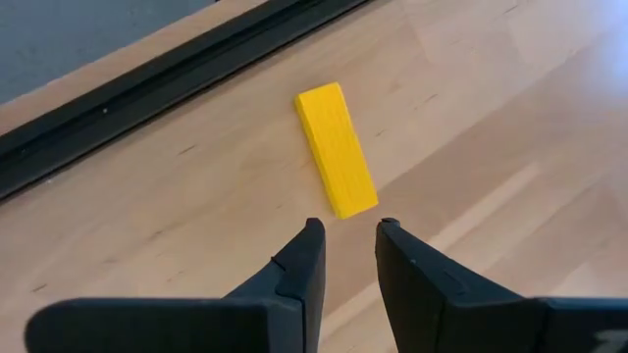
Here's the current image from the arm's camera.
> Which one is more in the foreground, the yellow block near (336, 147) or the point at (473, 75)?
The yellow block near (336, 147).
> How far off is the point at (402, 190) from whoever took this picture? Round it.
0.20 m.
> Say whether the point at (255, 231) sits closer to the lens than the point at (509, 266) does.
Yes.
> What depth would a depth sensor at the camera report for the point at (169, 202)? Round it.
0.16 m.
